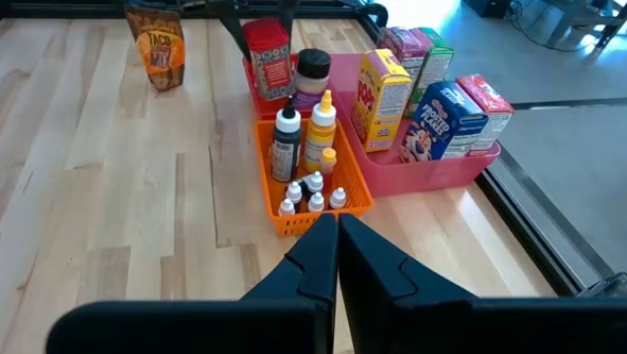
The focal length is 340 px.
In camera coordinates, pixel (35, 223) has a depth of 36.9 cm.
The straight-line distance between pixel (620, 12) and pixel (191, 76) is 386.6 cm.
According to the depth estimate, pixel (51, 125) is 46.6 cm from the camera.
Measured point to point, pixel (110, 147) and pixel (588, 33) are 400.6 cm apart.
